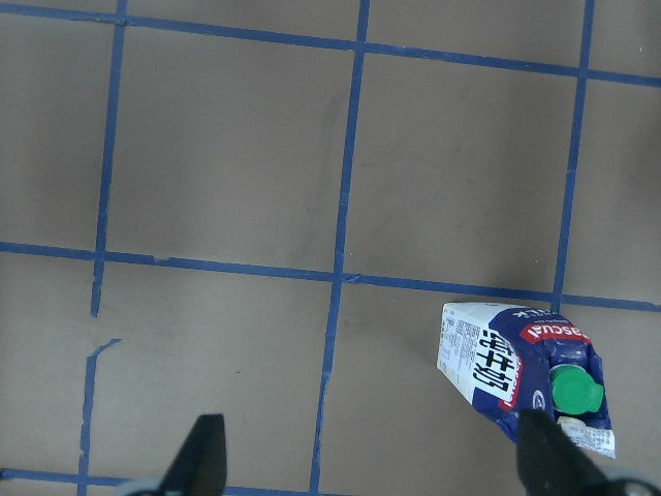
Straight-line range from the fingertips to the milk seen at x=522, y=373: 24.0cm.
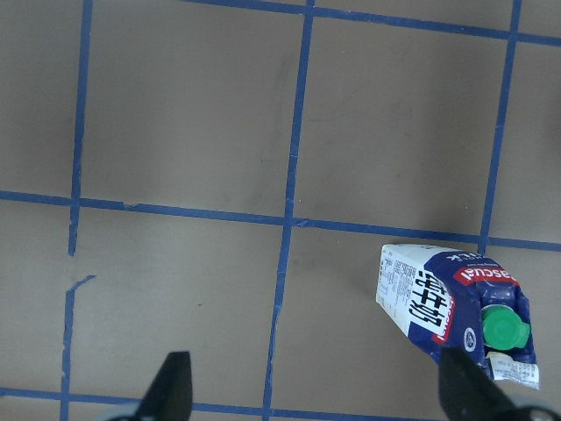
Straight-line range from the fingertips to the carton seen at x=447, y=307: 22.6cm.
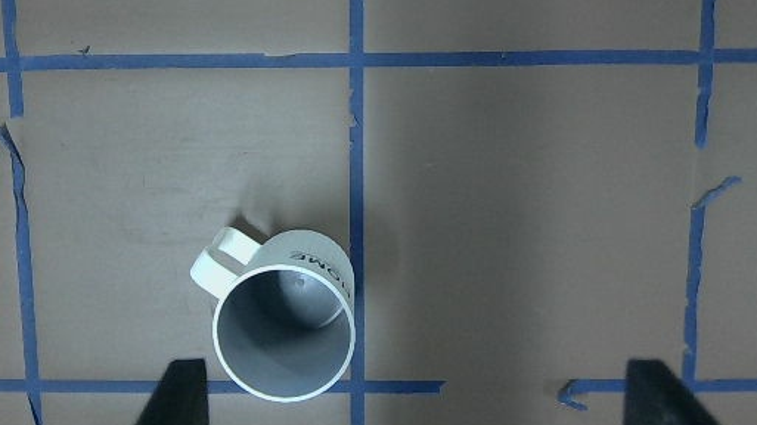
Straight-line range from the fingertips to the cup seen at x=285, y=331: 33.9cm.
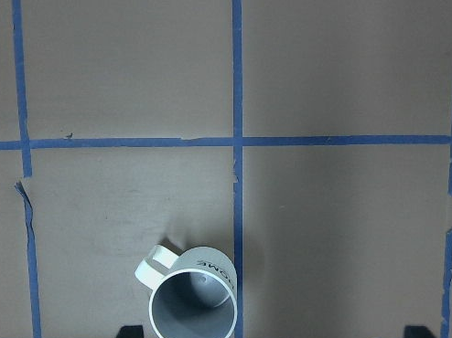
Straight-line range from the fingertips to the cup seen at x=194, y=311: 33.6cm.
